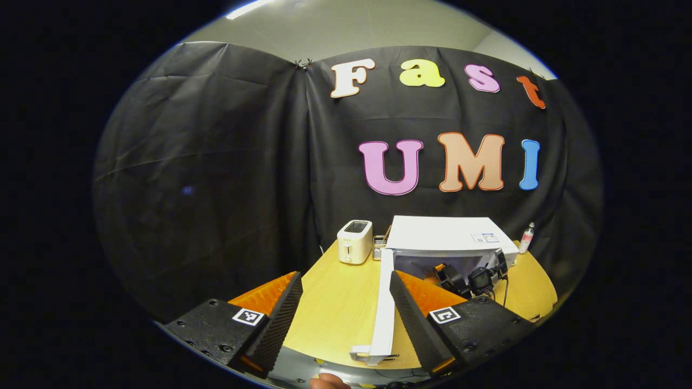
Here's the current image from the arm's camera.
**Could you work out the distance between the point at (x=350, y=138) and the point at (x=275, y=145)? In cm, please. Write numbers in words.**
thirty-seven centimetres

**What distance separates the point at (x=373, y=203) from the camera? In cm, please. Write numbers in words.**
eighty-eight centimetres

**Depth to the point at (x=401, y=222), please. In cm, please. Write numbers in words.**
fifty-eight centimetres

**the depth at the point at (x=286, y=151)? In cm, please. Write numbers in words.**
eighty centimetres

**Would you say the point at (x=275, y=145) sits under 40 centimetres away from the camera? (yes/no)**
no

**Looking at this photo, what's the depth of the point at (x=356, y=201)? In cm, please. Write numbers in words.**
ninety-two centimetres

**How far from the point at (x=286, y=151) is the point at (x=354, y=129)? In cm, please. Write numbers in words.**
thirty-seven centimetres

**How far away from the viewer does the point at (x=354, y=129) sit? In cm, please. Write numbers in words.**
eighty-three centimetres

